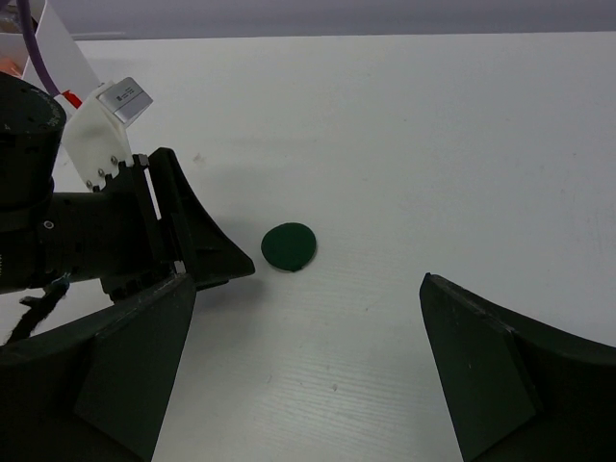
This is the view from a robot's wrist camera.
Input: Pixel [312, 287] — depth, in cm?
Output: 33.6 centimetres
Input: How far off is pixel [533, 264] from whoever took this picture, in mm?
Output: 313 millimetres
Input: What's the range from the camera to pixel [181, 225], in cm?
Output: 25.0 centimetres
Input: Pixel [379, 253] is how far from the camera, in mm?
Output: 343 millimetres
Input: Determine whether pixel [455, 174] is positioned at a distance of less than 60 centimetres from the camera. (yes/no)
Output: yes
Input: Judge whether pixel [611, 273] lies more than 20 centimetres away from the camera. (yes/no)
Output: yes
